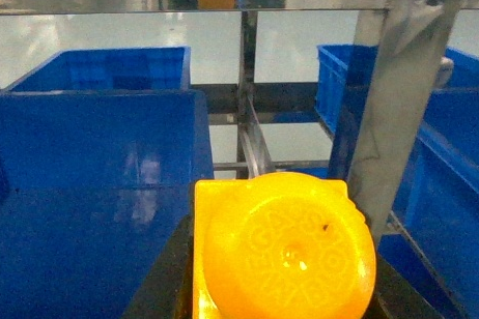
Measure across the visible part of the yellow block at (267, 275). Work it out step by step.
Physical size ≈ 2.9 cm
Edges: (194, 275), (374, 275)
Size in pixels = 374 - 194 = 180 px
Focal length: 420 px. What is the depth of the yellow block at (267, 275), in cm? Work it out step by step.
Depth = focal length · physical size / size in pixels = 420 · 2.9 / 180 = 6.8 cm
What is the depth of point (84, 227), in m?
0.613
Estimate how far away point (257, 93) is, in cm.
112.8
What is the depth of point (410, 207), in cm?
60.7
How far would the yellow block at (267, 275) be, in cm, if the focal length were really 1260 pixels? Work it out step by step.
Depth = focal length · physical size / size in pixels = 1260 · 2.9 / 180 = 20.3 cm
